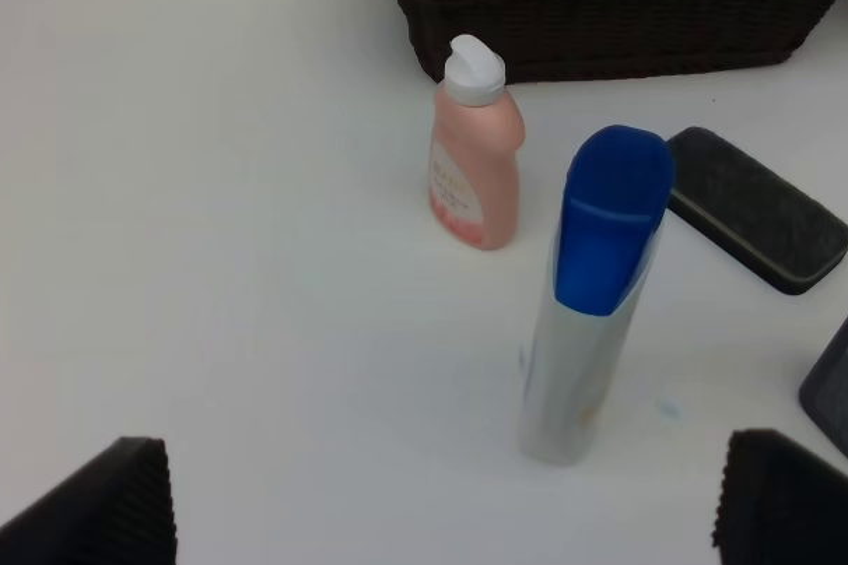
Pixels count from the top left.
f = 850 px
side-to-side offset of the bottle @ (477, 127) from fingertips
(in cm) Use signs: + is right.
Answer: +2.3
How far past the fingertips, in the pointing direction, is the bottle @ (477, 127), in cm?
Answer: 26.7
